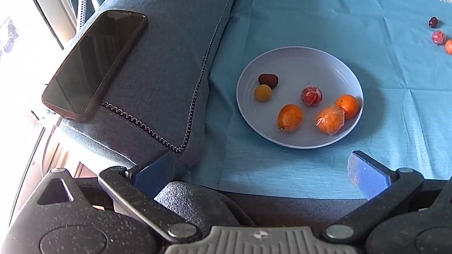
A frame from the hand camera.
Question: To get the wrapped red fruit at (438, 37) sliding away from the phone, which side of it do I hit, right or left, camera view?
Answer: left

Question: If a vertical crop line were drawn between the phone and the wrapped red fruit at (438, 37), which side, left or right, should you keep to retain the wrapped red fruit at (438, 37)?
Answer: right

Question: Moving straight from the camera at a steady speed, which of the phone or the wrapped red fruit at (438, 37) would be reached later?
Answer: the wrapped red fruit

